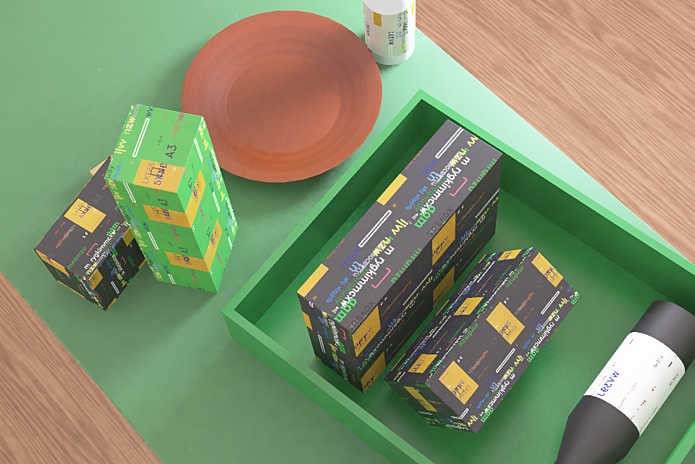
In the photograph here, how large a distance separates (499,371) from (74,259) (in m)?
0.408

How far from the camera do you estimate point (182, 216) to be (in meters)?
0.956

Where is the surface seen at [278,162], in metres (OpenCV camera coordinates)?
(-0.072, -0.073, 1.161)

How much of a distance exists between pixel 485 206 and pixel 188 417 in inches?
13.49

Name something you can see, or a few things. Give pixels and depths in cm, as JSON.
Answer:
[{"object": "plate", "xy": [284, 95], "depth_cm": 120.2}]

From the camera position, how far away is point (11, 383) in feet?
5.975

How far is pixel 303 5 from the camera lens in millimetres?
1256

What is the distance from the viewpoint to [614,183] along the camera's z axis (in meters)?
1.923

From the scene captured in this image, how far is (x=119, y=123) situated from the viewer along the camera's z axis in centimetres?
120.1

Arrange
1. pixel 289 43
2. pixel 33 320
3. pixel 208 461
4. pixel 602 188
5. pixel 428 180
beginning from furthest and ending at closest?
pixel 33 320 → pixel 289 43 → pixel 602 188 → pixel 208 461 → pixel 428 180

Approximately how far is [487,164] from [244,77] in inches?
13.85

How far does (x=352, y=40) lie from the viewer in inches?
47.50

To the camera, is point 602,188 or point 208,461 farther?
point 602,188

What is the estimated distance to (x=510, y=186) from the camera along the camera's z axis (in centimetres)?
112.5

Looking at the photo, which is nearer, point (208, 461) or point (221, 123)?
point (208, 461)

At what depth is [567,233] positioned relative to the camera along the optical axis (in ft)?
3.665

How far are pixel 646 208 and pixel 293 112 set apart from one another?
2.987 ft

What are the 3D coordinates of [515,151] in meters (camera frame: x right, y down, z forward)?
(0.162, -0.077, 1.078)
